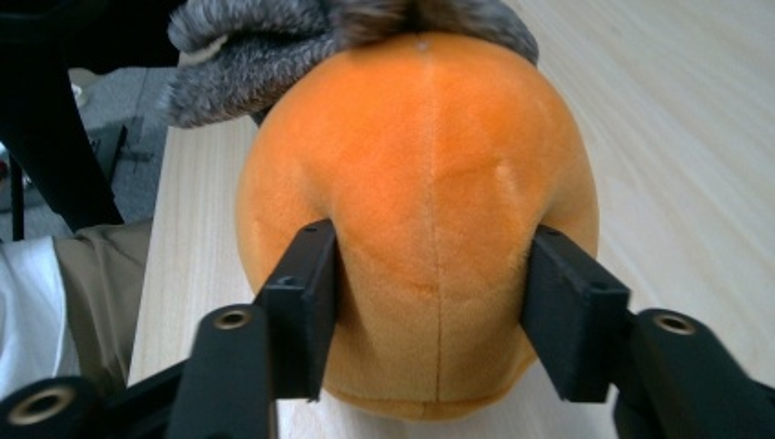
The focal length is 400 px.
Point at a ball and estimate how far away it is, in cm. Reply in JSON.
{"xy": [430, 165], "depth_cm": 8.3}
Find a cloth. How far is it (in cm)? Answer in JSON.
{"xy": [247, 55], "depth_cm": 13.8}
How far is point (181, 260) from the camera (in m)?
0.199
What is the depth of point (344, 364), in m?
0.094
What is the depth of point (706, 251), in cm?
18.9
